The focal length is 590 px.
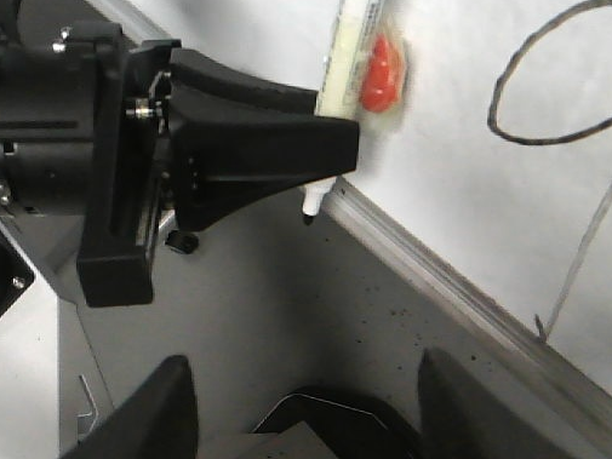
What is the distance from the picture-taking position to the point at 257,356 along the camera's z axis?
1.260 meters

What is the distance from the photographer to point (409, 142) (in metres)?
0.238

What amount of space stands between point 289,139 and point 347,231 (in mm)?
73

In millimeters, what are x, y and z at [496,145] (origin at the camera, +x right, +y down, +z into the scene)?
(67, -29, 211)

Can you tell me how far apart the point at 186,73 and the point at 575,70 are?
0.136 metres

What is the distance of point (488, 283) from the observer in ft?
0.764

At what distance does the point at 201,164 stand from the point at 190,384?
123 millimetres

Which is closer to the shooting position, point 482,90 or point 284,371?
point 482,90

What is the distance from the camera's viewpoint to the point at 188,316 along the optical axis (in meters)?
1.370

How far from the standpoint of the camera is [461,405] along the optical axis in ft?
0.290

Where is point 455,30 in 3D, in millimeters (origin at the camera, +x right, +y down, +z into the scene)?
(52, -69, 207)

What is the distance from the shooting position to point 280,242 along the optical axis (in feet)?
4.080

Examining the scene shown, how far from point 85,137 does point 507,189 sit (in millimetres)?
147

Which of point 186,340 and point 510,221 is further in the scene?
point 186,340

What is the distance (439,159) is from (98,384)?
0.394m

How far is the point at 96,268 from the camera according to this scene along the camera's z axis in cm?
16.9

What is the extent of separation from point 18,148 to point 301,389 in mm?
1053

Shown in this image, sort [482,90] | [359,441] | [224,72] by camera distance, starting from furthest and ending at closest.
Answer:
[359,441]
[224,72]
[482,90]

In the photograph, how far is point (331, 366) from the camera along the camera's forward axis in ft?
3.789

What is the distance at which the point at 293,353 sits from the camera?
3.968 feet

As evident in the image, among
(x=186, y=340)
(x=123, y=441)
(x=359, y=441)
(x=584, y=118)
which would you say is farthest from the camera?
(x=186, y=340)

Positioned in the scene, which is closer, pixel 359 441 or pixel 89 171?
pixel 89 171

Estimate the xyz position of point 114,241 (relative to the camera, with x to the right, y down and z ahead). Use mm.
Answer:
(-55, 4, 171)
